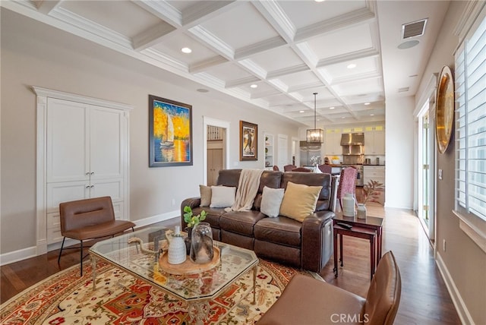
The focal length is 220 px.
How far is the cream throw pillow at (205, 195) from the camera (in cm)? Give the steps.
Endpoints: (205, 185), (206, 206)
Real size ≈ 32.9 cm
Size in the image = √((206 - 205)² + (206 - 185)²) = 21 px
Depth = focal length × real size / size in the image = 220 × 32.9 / 21 = 344.7 cm
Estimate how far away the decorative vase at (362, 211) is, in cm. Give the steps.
Endpoints: (361, 203), (361, 219)
Real size ≈ 16.7 cm
Size in the image = 219 - 203 = 16 px
Depth = focal length × real size / size in the image = 220 × 16.7 / 16 = 229.6 cm
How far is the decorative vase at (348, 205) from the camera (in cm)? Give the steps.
Endpoints: (348, 193), (349, 216)
Real size ≈ 26.0 cm
Size in the image = √((349 - 348)² + (216 - 193)²) = 23 px
Depth = focal length × real size / size in the image = 220 × 26.0 / 23 = 248.7 cm
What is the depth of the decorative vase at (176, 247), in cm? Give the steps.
Endpoints: (175, 225), (177, 264)
Real size ≈ 29.7 cm
Size in the image = √((177 - 175)² + (264 - 225)²) = 39 px
Depth = focal length × real size / size in the image = 220 × 29.7 / 39 = 167.5 cm
